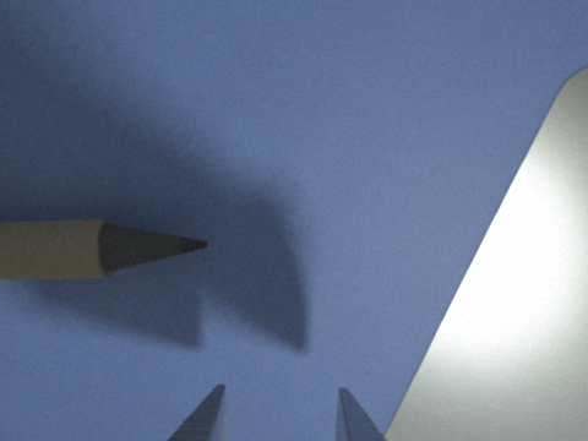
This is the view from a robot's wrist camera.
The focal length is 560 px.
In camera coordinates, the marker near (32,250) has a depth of 17 centimeters.
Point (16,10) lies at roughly 16 centimeters from the camera.
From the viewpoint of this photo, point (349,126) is 17 centimeters away.
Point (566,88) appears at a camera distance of 17 centimeters.
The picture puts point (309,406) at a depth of 21 centimeters.
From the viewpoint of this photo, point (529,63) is 17 centimeters away.
